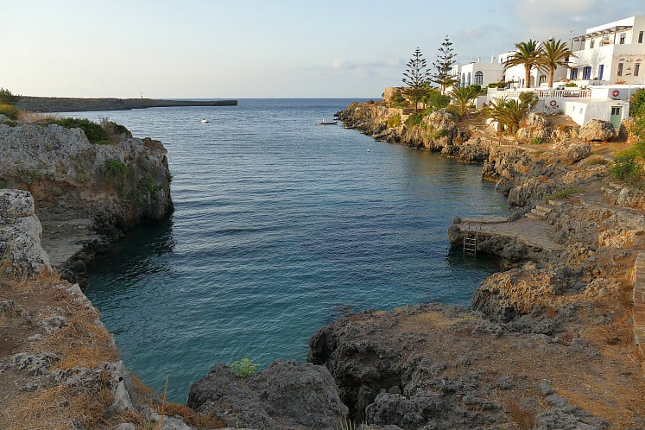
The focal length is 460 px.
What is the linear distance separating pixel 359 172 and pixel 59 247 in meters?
36.5

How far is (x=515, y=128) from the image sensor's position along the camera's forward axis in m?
63.5

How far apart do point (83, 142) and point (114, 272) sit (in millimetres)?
11334

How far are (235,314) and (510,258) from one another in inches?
651

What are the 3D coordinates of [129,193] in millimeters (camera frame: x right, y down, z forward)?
(-14681, -1605, 35215)

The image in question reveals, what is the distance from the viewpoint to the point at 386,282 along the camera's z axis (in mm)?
25576

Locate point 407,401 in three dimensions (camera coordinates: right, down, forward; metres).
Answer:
(2.12, 4.68, 11.64)

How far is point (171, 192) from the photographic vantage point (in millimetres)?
44966

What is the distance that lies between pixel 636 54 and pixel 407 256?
57592 millimetres

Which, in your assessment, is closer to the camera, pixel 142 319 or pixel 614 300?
pixel 614 300

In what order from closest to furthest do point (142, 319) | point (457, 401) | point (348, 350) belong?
1. point (457, 401)
2. point (348, 350)
3. point (142, 319)

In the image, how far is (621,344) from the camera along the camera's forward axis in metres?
13.9

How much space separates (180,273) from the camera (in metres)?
26.7

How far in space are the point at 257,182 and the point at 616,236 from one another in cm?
3437

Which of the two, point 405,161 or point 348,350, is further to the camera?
point 405,161

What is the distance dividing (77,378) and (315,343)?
1044 cm

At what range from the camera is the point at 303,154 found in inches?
2800

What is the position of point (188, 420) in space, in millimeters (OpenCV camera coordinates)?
(-2405, 3685, 8337)

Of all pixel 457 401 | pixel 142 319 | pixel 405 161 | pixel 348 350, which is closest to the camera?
pixel 457 401

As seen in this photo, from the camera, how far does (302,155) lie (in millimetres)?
70183

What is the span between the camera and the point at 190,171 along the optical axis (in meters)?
56.1

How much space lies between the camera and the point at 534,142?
5829cm

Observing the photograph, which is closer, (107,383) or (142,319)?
(107,383)
